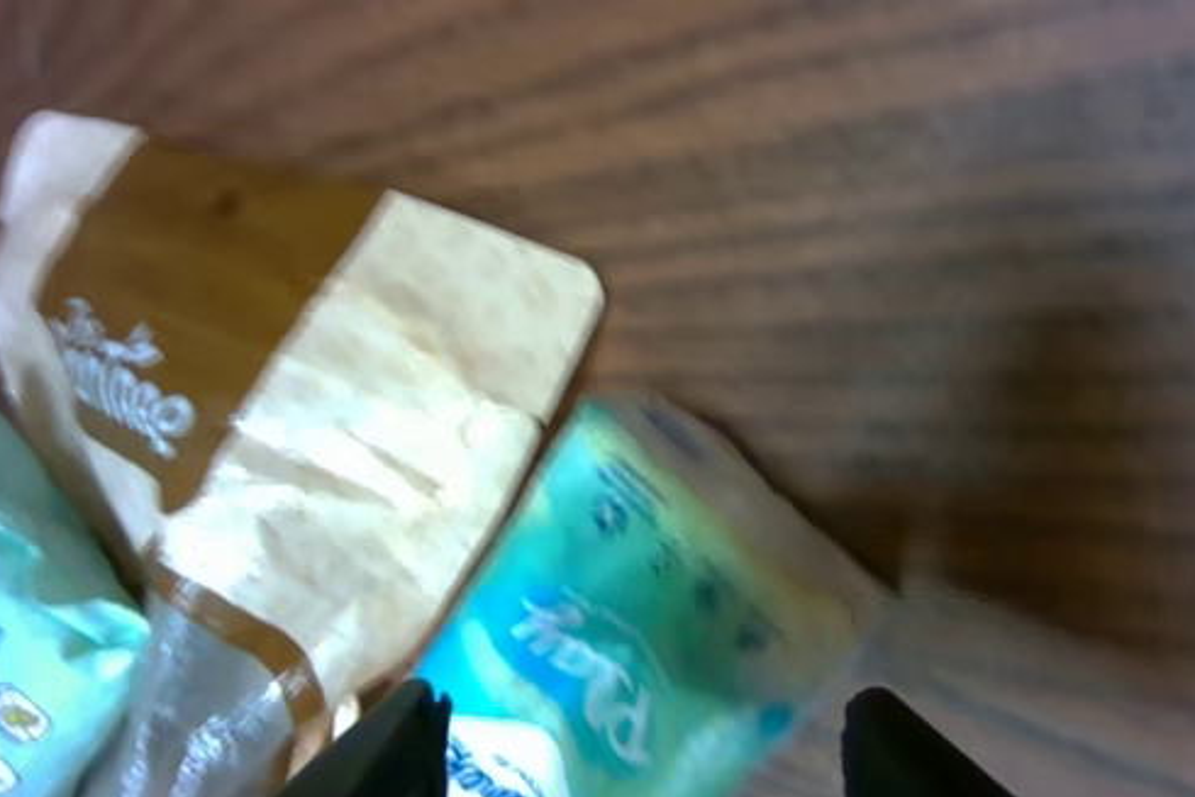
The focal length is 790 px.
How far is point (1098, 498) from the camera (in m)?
0.11
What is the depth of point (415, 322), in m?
0.13
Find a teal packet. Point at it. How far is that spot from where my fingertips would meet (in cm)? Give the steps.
Where the fingertips would meet: at (667, 725), depth ≈ 9.5 cm
Teal packet: at (645, 642), depth ≈ 10.7 cm
Forward = object depth - fingertip depth = 10.7 - 9.5 = 1.2 cm
Right of the fingertips ≈ -0.3 cm
Down from the fingertips ≈ -0.7 cm
Straight-line distance = sqrt(forward^2 + right^2 + down^2) = sqrt(1.2^2 + (-0.3)^2 + (-0.7)^2) = 1.4 cm
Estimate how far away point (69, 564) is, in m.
0.15
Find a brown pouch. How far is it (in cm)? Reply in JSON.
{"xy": [288, 344], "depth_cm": 13.0}
